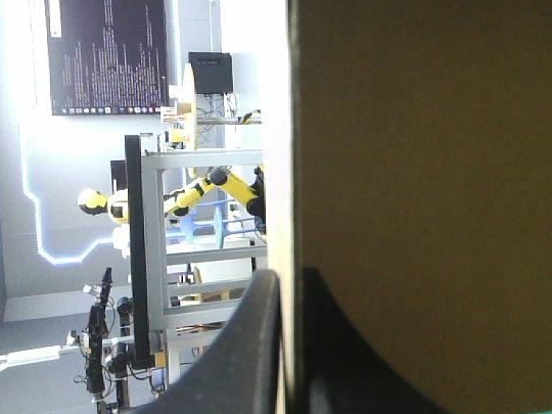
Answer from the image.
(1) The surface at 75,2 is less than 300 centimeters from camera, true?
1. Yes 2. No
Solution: 2
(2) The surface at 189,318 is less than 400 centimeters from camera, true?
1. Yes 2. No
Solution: 1
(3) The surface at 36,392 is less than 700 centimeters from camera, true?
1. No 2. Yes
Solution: 2
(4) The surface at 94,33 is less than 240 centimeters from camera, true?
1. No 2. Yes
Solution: 1
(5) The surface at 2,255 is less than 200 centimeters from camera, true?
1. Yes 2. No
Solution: 2
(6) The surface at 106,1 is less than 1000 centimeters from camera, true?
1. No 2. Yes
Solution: 2
